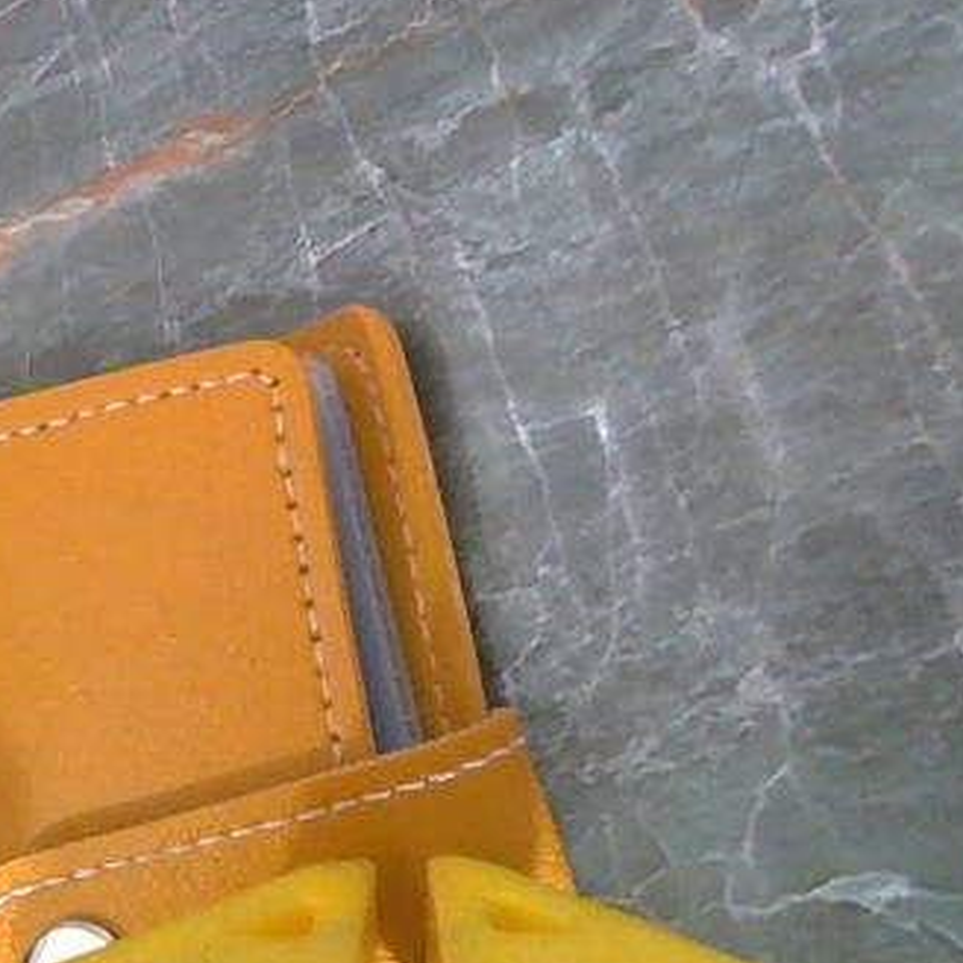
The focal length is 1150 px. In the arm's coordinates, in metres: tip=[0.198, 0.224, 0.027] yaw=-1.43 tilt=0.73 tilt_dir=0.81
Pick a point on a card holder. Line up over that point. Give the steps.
Card holder: pixel (66, 609)
Going straight down, the gripper lands at: (483, 875)
Gap right in the picture ≈ -0.031 m
Gap up in the picture ≈ 0.026 m
Picture right, in the arm's axes = (cos(yaw), sin(yaw)) = (cos(-1.43), sin(-1.43)) = (0.140, -0.990)
Picture up, in the arm's axes = (-sin(yaw), cos(yaw)) = (0.990, 0.140)
Move = gap right · picture right + gap up · picture up = -0.031 · (0.140, -0.990) + 0.026 · (0.990, 0.140) = (0.021, 0.034) m
Target = tip + move = (0.198, 0.224) + (0.021, 0.034) = (0.219, 0.258) m
Distance to move = √(0.021² + 0.034²) = 0.040 m
Lined up to begin with (within 0.02 m)? 0.040 ≥ 0.02, so no
